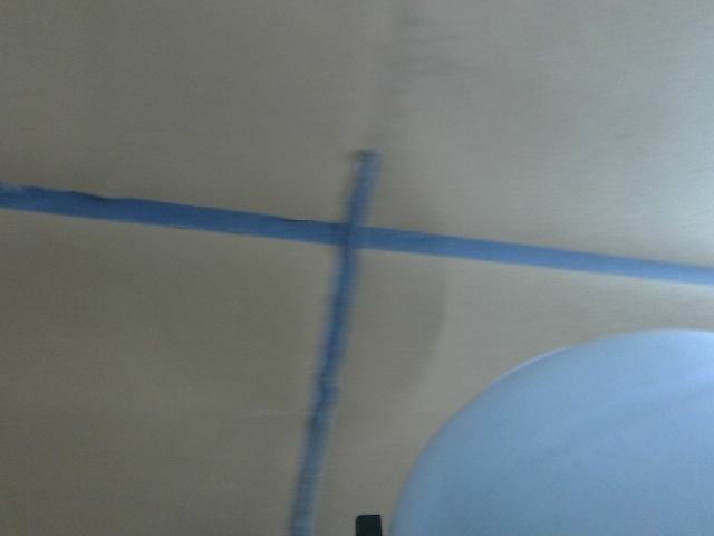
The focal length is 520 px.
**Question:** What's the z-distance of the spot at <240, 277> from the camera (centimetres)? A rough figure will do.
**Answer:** I'd say 22 cm.

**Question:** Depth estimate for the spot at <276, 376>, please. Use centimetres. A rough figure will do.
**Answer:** Close to 22 cm.

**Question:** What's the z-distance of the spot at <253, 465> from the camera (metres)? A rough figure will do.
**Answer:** Roughly 0.22 m from the viewpoint.

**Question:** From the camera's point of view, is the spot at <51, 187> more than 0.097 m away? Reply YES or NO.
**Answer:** YES.

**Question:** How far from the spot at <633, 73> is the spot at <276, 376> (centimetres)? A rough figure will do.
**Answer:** About 23 cm, straight-line.

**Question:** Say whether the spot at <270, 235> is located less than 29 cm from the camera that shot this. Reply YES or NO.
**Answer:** YES.

